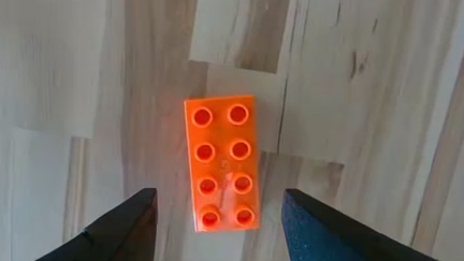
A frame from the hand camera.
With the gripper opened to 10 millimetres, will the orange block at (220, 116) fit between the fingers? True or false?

False

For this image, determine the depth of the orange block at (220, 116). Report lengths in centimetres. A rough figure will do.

~16 centimetres

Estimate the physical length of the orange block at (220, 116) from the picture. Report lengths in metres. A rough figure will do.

~0.06 metres

